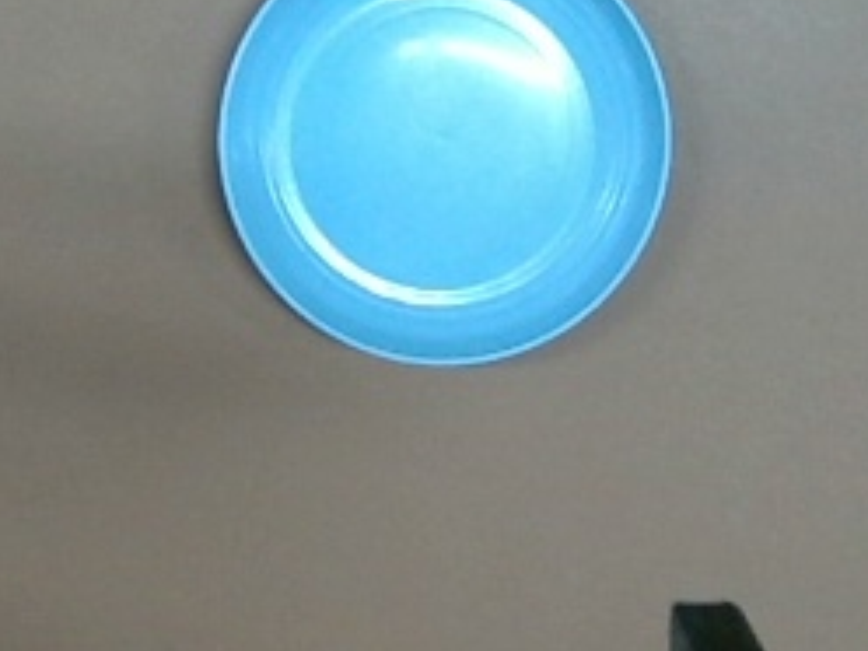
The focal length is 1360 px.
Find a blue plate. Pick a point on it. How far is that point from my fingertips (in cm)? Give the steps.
Where the fingertips would meet: at (275, 624), depth ~ 16.4 cm
Blue plate: at (446, 99), depth ~ 60.9 cm
Ahead = object depth - fingertip depth = 60.9 - 16.4 = 44.5 cm
Right of the fingertips ~ 4.7 cm
Down from the fingertips ~ -7.4 cm
Straight-line distance = sqrt(ahead**2 + right**2 + down**2) = sqrt(44.5**2 + 4.7**2 + (-7.4)**2) = 45.4 cm
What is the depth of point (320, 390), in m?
0.62
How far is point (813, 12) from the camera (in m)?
0.61
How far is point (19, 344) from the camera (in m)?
0.62
